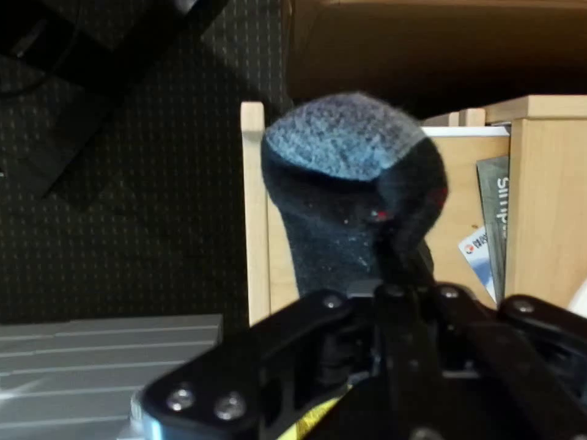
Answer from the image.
3D distance between the spot at 502,51 and the spot at 90,146 (m) = 0.90
the spot at 225,89 z-depth (m) = 1.06
the spot at 140,113 to the spot at 225,89 dist (m) = 0.20
more remote of the spot at 502,51 and the spot at 204,164 = spot at 204,164
sensor-to-spot at 228,104 distance (m) = 1.07
camera range to the spot at 90,146 (m) = 1.07
